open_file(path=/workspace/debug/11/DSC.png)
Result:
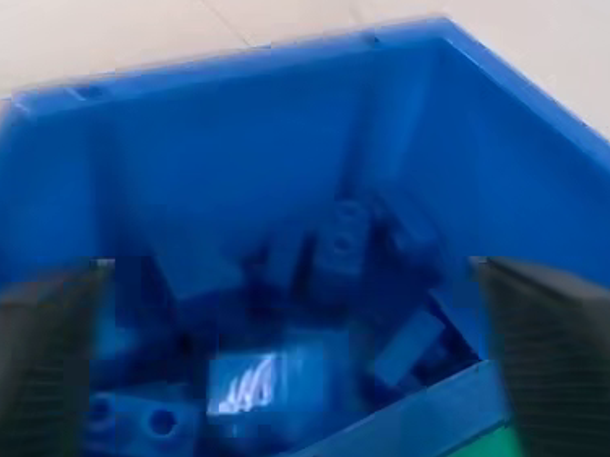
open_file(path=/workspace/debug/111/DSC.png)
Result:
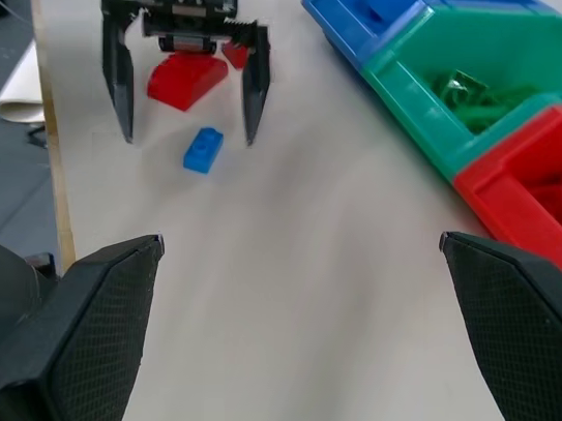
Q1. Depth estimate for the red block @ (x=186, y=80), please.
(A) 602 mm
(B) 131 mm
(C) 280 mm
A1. C

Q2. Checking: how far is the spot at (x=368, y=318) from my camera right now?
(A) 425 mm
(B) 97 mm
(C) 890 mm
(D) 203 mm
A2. D

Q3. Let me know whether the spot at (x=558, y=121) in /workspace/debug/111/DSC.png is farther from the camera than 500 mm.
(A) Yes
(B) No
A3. B

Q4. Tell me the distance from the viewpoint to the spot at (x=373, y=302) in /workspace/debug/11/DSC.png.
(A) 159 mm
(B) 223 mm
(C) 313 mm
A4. B

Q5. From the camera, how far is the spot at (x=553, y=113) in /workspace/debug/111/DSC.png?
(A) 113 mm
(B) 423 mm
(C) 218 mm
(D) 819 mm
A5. C

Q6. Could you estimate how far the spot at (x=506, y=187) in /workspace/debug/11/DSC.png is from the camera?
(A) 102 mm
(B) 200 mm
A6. B

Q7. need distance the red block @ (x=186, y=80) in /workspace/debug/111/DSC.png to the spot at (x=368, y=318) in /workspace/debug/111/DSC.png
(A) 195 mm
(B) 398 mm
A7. A

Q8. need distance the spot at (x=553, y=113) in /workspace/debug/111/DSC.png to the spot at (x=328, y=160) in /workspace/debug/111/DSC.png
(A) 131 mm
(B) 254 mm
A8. A

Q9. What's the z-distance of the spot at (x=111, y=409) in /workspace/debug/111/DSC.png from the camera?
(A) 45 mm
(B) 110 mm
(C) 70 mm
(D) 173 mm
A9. C

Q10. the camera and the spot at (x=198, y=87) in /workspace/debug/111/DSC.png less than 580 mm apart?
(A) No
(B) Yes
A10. B

